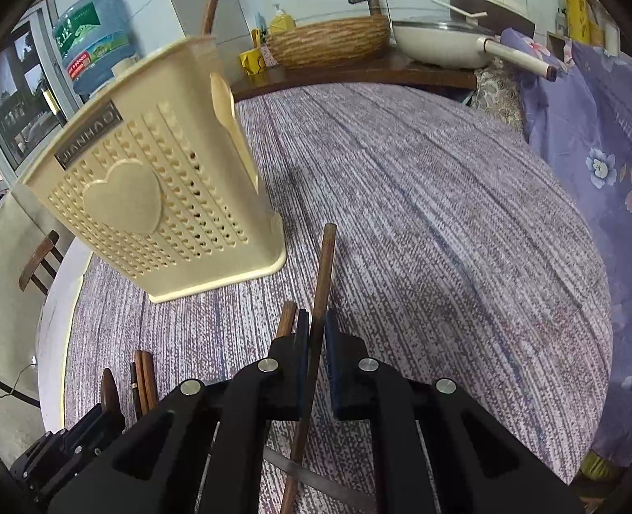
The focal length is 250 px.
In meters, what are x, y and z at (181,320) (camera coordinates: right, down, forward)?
(-0.105, 0.050, 0.172)

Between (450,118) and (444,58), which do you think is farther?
(444,58)

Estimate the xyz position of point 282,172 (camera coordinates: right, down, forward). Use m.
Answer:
(-0.035, -0.089, 0.254)

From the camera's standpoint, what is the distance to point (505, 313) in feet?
0.396

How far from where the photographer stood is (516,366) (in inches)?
3.94

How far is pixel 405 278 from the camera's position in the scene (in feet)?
0.504

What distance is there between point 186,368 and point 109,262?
9.7cm

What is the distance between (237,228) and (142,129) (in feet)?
0.261

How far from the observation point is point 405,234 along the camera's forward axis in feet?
0.570

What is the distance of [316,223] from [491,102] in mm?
595

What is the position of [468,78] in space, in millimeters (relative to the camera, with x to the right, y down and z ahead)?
(360, -418, 397)

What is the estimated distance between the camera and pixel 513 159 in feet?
0.648

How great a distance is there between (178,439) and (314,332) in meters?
0.088

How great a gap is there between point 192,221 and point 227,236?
0.081ft

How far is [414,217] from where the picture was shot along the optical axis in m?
0.181

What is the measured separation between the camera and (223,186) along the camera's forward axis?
0.117 metres

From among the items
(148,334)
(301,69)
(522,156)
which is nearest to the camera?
(148,334)

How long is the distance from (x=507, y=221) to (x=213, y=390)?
0.714ft

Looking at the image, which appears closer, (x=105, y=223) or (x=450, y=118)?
(x=105, y=223)

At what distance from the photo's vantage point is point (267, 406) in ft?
0.207

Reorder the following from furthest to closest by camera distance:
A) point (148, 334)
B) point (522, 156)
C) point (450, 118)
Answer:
point (450, 118)
point (522, 156)
point (148, 334)

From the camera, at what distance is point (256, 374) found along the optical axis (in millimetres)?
72
